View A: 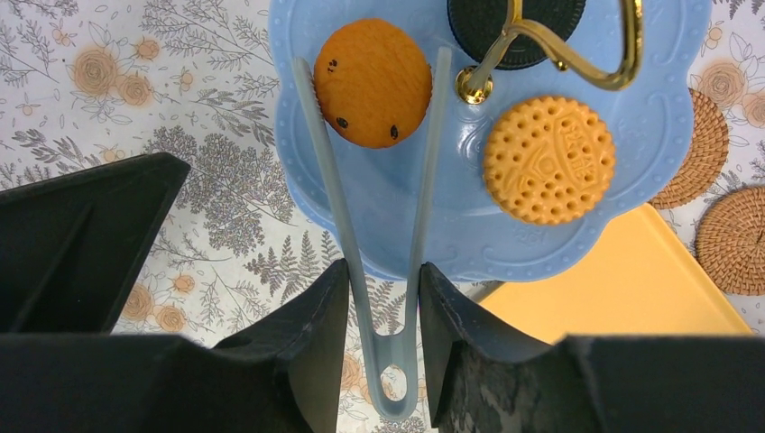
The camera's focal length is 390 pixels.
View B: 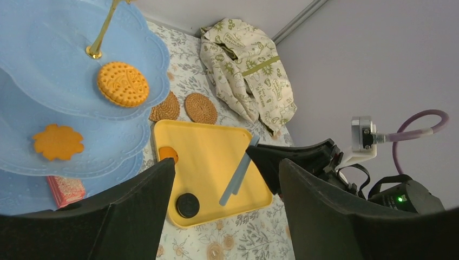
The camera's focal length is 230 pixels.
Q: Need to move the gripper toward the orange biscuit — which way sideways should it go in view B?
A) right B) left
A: B
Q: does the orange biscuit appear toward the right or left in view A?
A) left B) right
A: B
